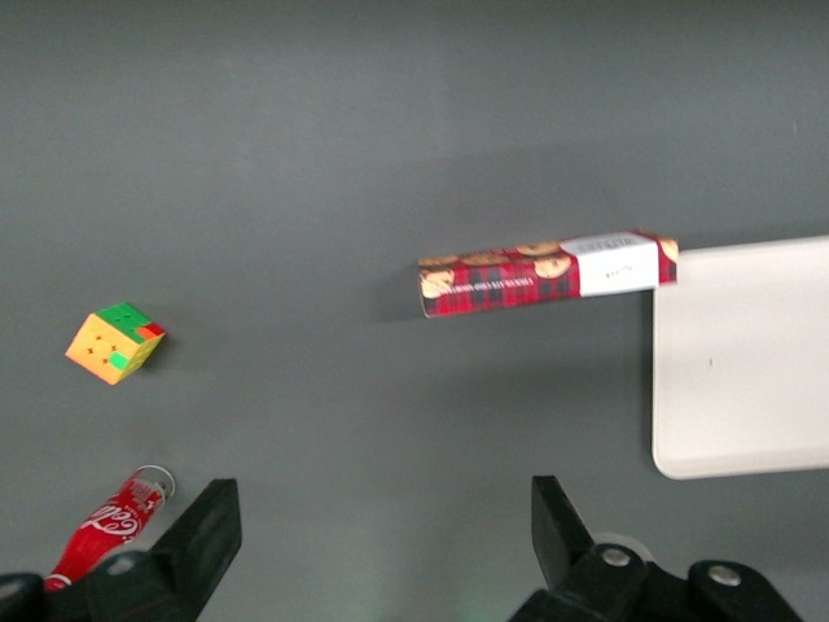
Distance from the claw tips to the red cookie box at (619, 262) is estimated at 14.3 inches.
